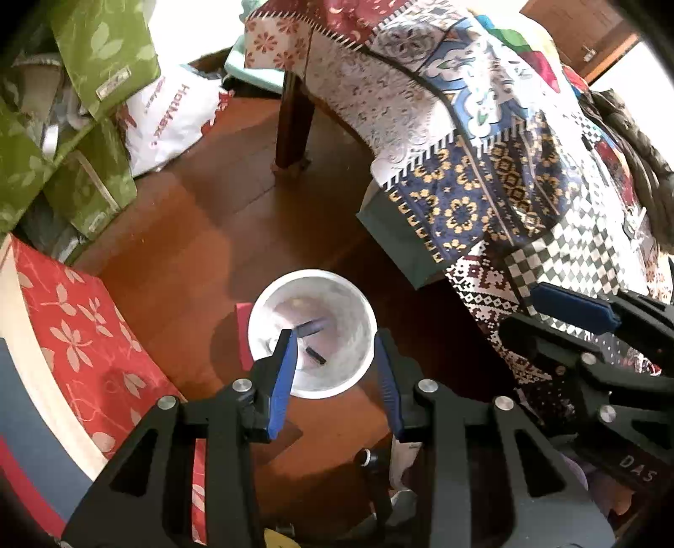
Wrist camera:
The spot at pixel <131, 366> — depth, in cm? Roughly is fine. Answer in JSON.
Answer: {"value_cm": 33}
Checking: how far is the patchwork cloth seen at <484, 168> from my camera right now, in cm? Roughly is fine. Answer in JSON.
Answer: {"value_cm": 23}
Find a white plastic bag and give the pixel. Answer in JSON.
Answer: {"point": [172, 117]}
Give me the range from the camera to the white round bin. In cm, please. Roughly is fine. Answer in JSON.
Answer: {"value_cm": 40}
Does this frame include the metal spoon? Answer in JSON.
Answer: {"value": false}
